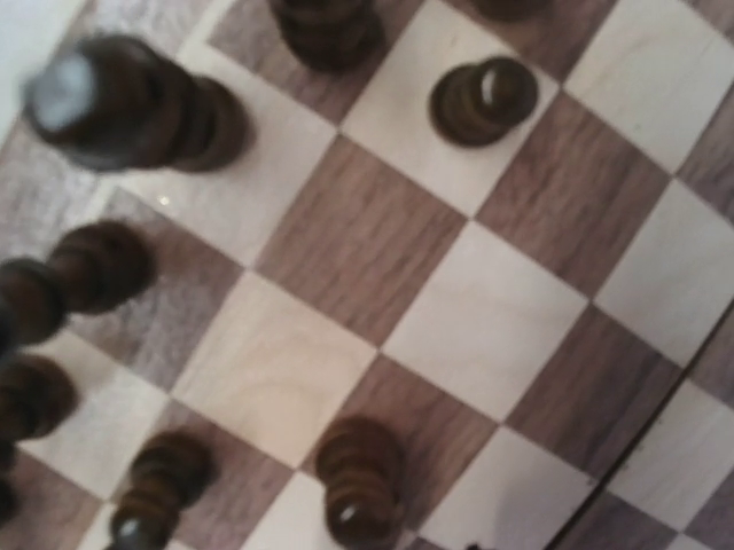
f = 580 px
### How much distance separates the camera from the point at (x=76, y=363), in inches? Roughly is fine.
About 4 inches.

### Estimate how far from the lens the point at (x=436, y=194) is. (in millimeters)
About 107 millimeters from the camera.

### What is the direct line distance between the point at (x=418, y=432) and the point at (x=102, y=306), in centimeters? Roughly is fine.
I'd say 6 centimeters.

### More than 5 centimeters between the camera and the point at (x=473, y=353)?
yes

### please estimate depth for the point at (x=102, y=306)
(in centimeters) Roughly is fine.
Somewhere near 10 centimeters.

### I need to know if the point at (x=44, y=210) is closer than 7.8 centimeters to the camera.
no

